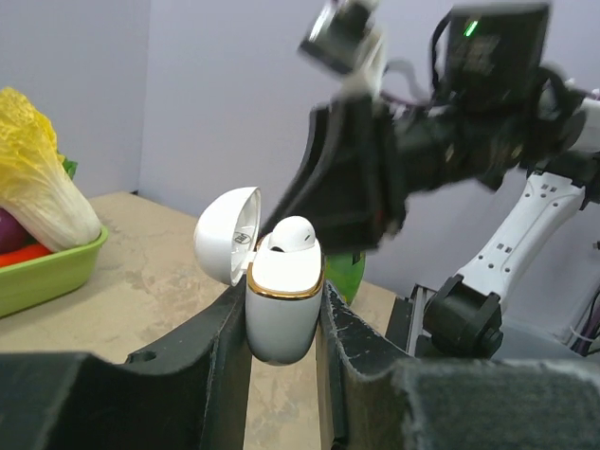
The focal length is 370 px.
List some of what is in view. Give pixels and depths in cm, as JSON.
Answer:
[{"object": "charging case", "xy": [284, 311], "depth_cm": 10.0}]

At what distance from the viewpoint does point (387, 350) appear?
79mm

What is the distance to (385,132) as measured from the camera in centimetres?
23.3

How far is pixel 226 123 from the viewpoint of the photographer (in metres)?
0.838

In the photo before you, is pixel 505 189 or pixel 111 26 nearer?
pixel 505 189

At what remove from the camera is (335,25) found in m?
0.224

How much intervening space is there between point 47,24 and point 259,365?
679 millimetres

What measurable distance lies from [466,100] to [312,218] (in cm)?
12.5

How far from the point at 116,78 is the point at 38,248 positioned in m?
0.486

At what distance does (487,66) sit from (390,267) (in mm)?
600

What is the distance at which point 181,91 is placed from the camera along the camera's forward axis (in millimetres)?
861

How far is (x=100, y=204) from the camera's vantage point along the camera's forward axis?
0.817m

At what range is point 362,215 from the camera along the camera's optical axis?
9.45 inches

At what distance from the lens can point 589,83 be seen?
0.579 metres

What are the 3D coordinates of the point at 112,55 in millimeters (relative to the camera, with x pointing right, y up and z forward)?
(-397, 359, 782)

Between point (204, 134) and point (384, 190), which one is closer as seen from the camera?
point (384, 190)

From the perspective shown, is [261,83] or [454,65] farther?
[261,83]

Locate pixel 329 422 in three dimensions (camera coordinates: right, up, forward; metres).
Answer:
(0.006, -0.039, 0.072)
